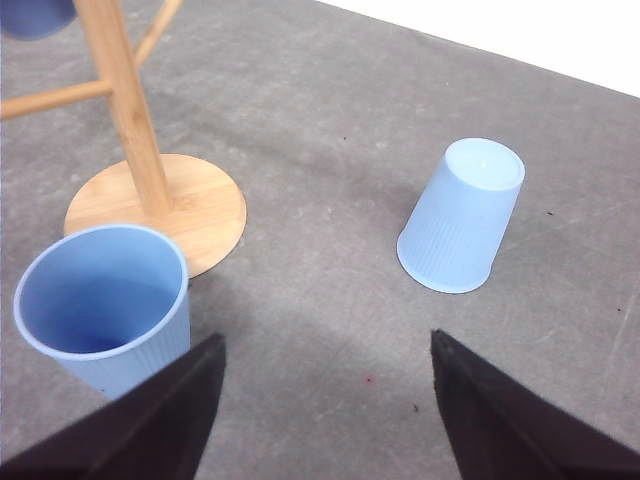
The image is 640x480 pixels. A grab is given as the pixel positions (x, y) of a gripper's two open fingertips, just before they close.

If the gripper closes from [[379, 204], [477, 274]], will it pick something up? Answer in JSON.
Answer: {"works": false, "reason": "misses"}

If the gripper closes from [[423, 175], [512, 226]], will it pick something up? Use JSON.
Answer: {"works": true}

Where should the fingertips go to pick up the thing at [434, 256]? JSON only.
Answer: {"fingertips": [[415, 179], [523, 222]]}

